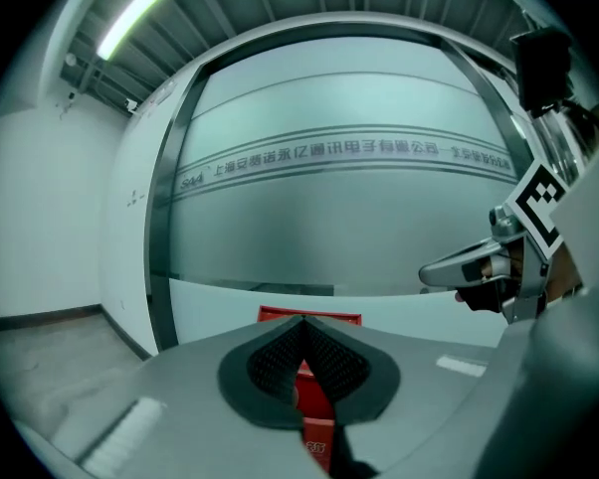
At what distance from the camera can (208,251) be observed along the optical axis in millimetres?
652

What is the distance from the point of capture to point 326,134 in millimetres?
543

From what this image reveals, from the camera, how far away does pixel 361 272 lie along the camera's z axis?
48.7 centimetres

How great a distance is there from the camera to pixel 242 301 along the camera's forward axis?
590 mm

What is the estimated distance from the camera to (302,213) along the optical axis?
1.802 feet

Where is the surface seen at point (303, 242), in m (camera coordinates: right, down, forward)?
(0.016, 0.013, 0.543)

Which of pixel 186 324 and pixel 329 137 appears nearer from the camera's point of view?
pixel 329 137

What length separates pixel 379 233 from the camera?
0.480 m

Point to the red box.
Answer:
[309,314]

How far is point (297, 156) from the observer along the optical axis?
0.568 meters

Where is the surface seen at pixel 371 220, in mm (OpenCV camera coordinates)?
(250, -68, 488)

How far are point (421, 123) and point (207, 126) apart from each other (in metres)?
1.170

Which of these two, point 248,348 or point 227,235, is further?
point 227,235

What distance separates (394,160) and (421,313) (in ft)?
1.890

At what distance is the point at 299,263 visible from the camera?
0.543 metres

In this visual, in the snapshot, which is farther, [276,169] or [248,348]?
[276,169]

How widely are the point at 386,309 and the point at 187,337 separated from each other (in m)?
1.038

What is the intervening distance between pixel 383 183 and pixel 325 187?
0.213 meters
